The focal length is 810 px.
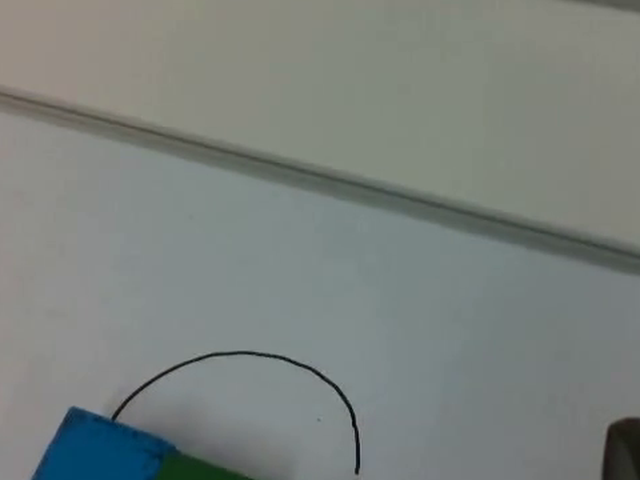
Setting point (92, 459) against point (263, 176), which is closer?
point (92, 459)

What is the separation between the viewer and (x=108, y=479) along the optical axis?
0.34m

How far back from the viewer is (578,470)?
37.3 cm

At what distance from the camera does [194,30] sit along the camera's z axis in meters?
0.54

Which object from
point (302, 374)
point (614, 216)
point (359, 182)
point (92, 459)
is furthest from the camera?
point (359, 182)

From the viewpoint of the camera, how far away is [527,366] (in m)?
0.40

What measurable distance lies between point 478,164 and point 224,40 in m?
0.19

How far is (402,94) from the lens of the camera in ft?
1.63

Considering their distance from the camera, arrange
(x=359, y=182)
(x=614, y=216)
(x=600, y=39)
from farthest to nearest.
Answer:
(x=600, y=39) → (x=359, y=182) → (x=614, y=216)

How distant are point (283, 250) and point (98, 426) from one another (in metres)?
0.14

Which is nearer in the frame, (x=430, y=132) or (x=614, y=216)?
(x=614, y=216)

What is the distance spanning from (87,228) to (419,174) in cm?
19.1

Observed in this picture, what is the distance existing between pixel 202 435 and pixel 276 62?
0.24 metres

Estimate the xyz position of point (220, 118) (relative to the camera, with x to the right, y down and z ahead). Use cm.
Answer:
(-6.0, -7.4, 50.1)

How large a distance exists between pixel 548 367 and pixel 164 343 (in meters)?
0.20

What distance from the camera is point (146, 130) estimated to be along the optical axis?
1.647 feet

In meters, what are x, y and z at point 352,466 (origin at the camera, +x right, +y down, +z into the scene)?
(0.016, 0.108, 0.385)

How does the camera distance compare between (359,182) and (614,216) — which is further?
(359,182)

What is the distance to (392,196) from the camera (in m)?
0.46

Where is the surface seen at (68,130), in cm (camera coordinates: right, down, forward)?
(-15.2, -6.7, 50.4)

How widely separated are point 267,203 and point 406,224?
0.263 feet

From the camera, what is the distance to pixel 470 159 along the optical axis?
1.534 ft

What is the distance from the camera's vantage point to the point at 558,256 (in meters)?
0.43
